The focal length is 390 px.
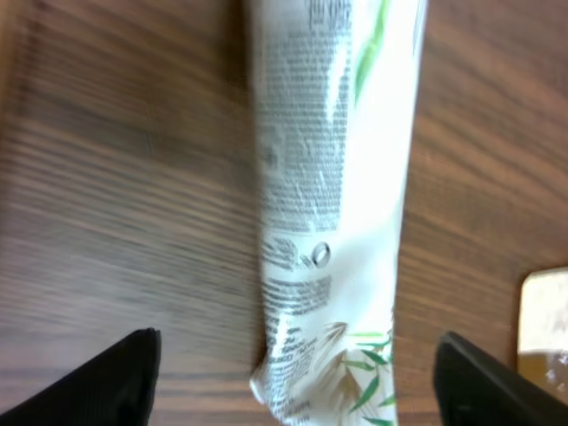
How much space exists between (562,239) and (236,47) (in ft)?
0.58

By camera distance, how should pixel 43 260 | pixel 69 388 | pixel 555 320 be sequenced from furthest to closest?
pixel 555 320 → pixel 43 260 → pixel 69 388

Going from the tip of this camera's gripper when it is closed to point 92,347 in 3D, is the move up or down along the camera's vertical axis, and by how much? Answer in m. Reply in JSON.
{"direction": "down", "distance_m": 0.022}

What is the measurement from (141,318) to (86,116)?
0.08 meters

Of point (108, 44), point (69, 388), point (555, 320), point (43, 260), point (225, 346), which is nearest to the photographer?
point (69, 388)

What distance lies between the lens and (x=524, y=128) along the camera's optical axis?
159 millimetres

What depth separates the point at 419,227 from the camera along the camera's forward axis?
167 millimetres

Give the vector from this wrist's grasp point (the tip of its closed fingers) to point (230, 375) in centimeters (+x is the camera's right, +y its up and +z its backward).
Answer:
(-2.7, -4.1, -8.4)

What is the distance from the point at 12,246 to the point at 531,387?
0.534 ft

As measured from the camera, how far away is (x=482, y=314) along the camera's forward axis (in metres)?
0.19

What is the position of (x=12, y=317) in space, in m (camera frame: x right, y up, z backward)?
(-0.106, -0.041, -0.152)

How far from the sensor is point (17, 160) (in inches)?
5.20

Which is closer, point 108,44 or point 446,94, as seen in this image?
point 108,44

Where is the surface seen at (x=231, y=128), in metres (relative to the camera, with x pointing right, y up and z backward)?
(-0.019, 0.031, -0.140)

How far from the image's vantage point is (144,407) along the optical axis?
0.09m

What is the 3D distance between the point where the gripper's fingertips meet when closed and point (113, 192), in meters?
0.09

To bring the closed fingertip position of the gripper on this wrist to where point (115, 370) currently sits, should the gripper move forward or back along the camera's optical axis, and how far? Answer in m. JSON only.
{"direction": "back", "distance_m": 0.020}

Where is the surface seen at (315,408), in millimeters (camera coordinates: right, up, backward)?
(11, -66, -130)

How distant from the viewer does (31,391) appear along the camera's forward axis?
165 millimetres

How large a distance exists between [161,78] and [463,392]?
0.412 ft

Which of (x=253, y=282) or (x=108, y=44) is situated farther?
(x=253, y=282)

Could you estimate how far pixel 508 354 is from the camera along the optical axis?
20.5cm

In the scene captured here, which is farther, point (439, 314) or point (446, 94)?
point (439, 314)

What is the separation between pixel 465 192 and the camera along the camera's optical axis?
0.541ft

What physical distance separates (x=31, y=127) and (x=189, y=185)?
5.5cm

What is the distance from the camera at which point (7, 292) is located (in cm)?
14.8
